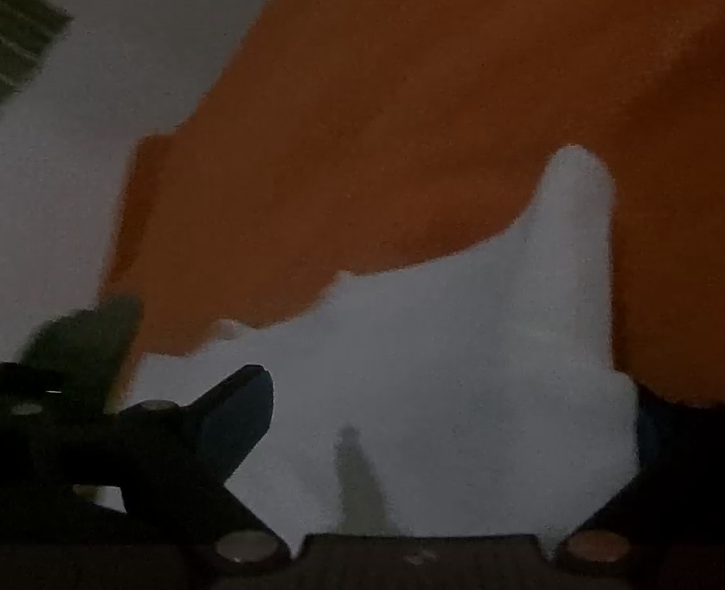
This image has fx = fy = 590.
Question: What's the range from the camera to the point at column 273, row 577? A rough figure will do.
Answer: 0.06 meters

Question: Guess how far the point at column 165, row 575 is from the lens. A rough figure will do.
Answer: 0.06 meters

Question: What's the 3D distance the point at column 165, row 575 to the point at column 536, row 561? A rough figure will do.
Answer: 0.04 meters

